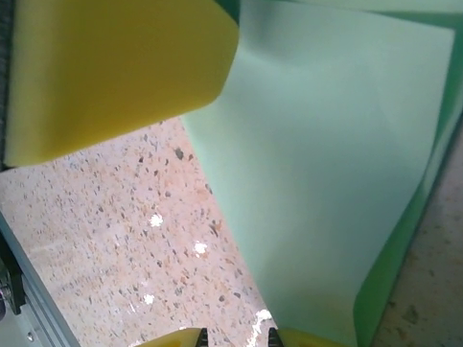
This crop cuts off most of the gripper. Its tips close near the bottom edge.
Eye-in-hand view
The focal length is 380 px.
Left/right offset of the thin pale mint-green paper sheet @ [313, 141] with respect to the end effector in cm?
right 1.5 centimetres
Homework: given the wrist camera view, must the robot's hand move up or down to point directly at the thin pale mint-green paper sheet @ [313, 141]?
up
